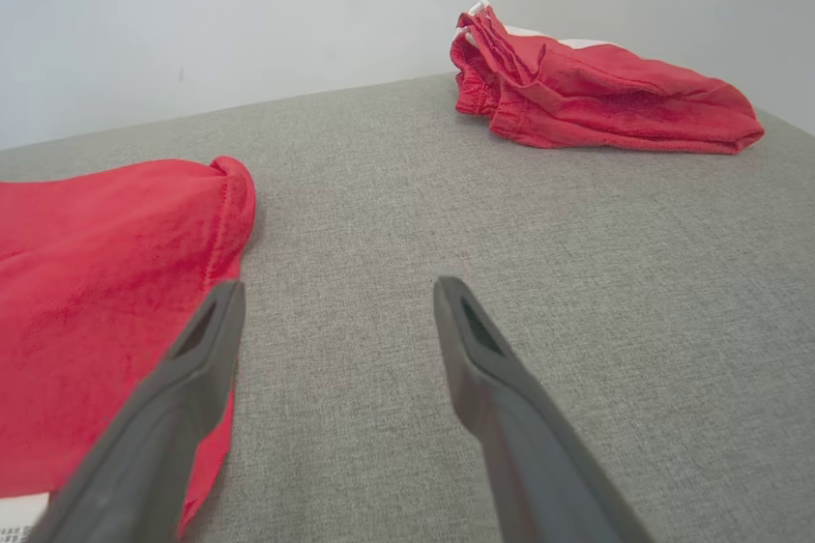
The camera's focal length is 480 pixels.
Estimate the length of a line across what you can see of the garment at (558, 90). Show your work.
True size ≈ 19.7 cm
Opposite edges: (451, 54), (738, 152)
Apparent size = sqrt((738 - 451)^2 + (152 - 54)^2) = 303 px
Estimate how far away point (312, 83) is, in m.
0.60
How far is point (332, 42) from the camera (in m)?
0.57
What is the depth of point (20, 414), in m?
0.17
